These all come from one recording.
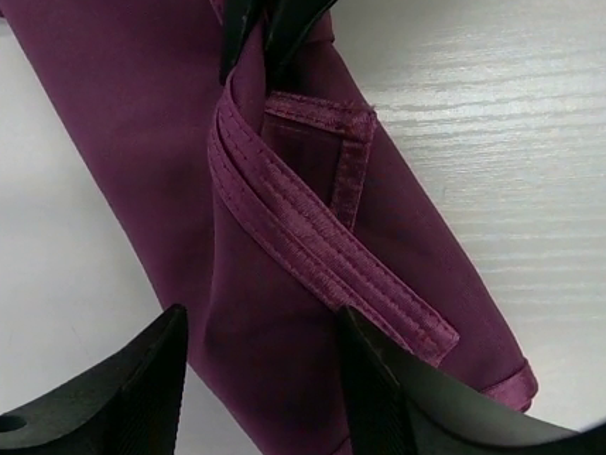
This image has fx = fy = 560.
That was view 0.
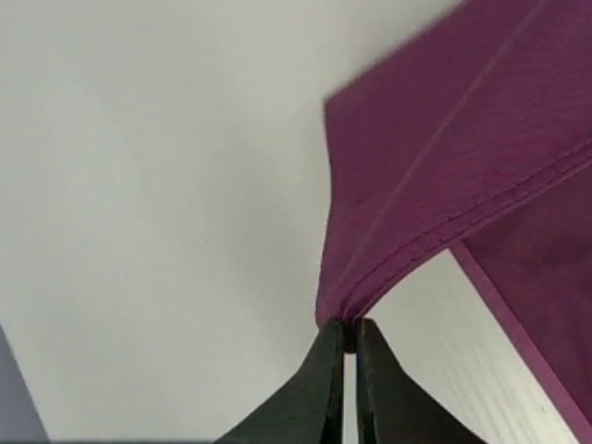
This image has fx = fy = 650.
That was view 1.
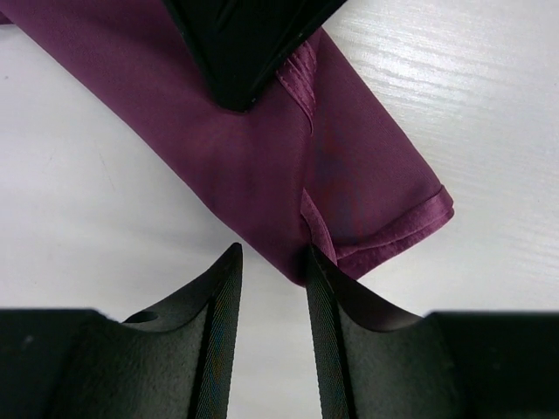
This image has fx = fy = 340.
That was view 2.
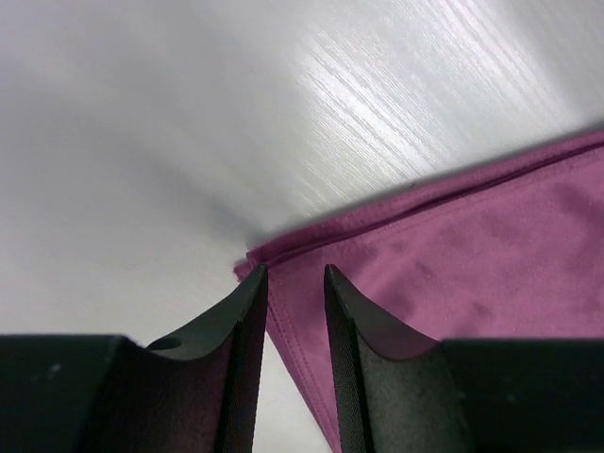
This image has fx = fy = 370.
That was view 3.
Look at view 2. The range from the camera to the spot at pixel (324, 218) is 157 millimetres.
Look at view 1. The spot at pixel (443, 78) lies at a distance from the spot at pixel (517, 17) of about 38 millimetres.
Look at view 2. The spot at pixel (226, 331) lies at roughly 97 millimetres from the camera.
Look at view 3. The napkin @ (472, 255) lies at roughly 177 millimetres from the camera.
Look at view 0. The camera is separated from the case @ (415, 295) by 155 millimetres.
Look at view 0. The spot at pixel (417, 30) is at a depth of 169 millimetres.
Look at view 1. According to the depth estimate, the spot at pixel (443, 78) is 274 millimetres from the camera.
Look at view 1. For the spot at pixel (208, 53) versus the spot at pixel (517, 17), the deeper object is the spot at pixel (208, 53).
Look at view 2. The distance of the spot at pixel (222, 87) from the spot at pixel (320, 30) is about 45 millimetres.
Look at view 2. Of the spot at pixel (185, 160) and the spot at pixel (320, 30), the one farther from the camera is the spot at pixel (185, 160).
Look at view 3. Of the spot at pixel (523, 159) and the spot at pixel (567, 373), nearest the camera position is the spot at pixel (567, 373).
